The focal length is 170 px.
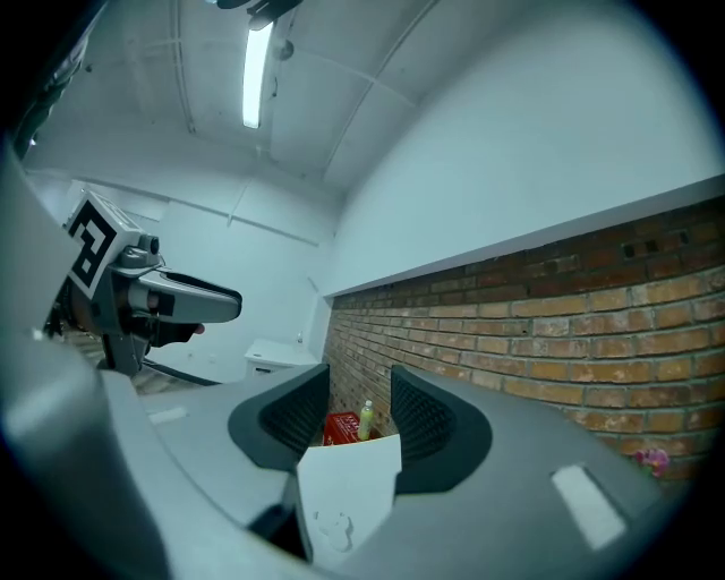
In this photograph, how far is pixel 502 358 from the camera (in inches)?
16.70

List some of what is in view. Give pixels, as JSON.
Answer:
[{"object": "tabletop", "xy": [346, 488]}]

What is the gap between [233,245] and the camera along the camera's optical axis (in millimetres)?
1798

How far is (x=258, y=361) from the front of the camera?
1.078 meters

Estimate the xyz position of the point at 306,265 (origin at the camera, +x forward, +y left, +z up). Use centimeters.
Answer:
(216.5, 73.9, 24.3)

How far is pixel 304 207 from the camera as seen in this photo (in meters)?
2.248

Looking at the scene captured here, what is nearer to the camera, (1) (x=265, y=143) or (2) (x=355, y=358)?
(2) (x=355, y=358)

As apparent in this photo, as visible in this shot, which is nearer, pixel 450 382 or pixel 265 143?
pixel 450 382

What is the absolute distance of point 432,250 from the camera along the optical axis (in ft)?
2.125

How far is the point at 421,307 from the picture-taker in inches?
31.71

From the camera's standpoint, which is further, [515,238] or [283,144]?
[283,144]

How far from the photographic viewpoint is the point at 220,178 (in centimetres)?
173.9

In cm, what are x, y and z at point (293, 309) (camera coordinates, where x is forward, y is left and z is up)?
(201.2, 85.1, -31.5)

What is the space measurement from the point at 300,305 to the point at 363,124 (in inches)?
86.79

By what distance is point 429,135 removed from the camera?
836mm

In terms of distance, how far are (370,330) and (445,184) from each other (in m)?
0.968

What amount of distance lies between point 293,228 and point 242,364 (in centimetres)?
181.6

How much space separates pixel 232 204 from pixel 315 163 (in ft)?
4.216
